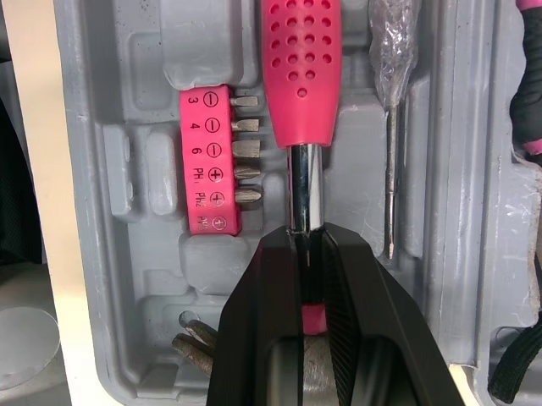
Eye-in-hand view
The distance between the lens and the hammer at 301,76 is 8.9 cm.
The range from the camera to the spot at pixel 459,152 is 9.7 cm.
The range from the camera to the spot at pixel 229,200 is 10.9 cm.
The distance of the spot at pixel 290,227 from the hammer at 301,76 is about 4.3 cm.
Seen from the camera, the spot at pixel 252,105 lies at a depth of 10.7 cm.
Measured in 3D, the distance from the spot at pixel 447,193 to the spot at pixel 106,74 is 11.6 cm.
The segment joining the spot at pixel 467,15 and the spot at pixel 229,200 has a length of 8.7 cm.
